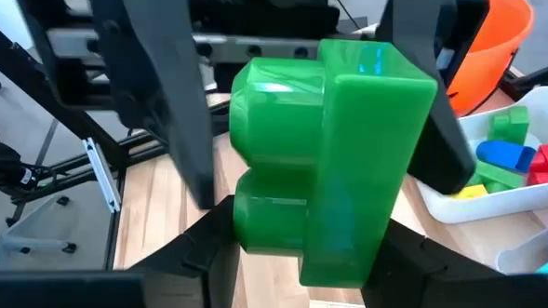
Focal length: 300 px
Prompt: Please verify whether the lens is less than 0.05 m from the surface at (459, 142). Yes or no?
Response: no

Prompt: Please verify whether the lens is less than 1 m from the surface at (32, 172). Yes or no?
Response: yes

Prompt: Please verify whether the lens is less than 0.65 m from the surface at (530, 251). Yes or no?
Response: yes

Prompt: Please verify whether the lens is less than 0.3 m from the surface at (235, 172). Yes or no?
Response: no

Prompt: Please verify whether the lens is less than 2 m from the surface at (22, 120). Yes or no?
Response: no

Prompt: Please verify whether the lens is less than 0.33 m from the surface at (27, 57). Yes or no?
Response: no

